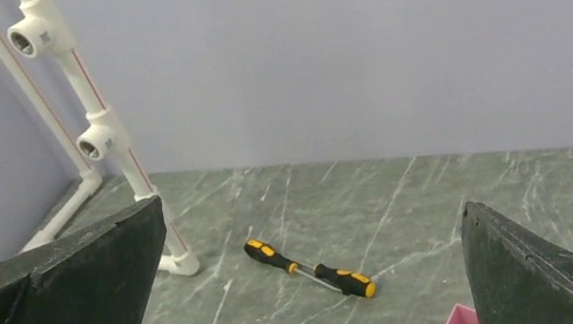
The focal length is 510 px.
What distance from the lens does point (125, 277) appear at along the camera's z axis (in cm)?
12.7

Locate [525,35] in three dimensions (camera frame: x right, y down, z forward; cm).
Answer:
(35.2, -18.6, 71.7)

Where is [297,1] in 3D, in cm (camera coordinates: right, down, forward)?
(1.8, -25.0, 78.7)

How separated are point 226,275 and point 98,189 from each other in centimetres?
45.9

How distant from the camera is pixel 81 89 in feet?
2.082

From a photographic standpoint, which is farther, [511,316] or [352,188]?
[352,188]

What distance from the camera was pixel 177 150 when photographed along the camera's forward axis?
109.0cm

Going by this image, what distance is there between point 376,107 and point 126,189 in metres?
0.575

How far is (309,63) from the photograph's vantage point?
85.7cm

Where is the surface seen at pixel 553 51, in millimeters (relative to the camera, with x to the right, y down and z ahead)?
(396, -165, 719)

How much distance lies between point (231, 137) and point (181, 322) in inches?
14.67

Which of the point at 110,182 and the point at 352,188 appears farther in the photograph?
the point at 110,182

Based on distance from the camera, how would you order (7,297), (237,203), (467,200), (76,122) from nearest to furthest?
(7,297)
(467,200)
(237,203)
(76,122)

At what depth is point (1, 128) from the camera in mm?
1082

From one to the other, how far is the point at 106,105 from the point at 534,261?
0.639 meters

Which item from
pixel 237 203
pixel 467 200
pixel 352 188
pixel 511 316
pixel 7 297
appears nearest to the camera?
pixel 7 297

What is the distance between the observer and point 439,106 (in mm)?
838

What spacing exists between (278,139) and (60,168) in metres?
0.557

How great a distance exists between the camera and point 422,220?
0.796 m

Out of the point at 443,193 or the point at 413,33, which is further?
the point at 443,193

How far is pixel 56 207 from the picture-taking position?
115.4 cm

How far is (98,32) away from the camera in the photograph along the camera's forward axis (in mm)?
943

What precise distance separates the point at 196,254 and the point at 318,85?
36.1 cm
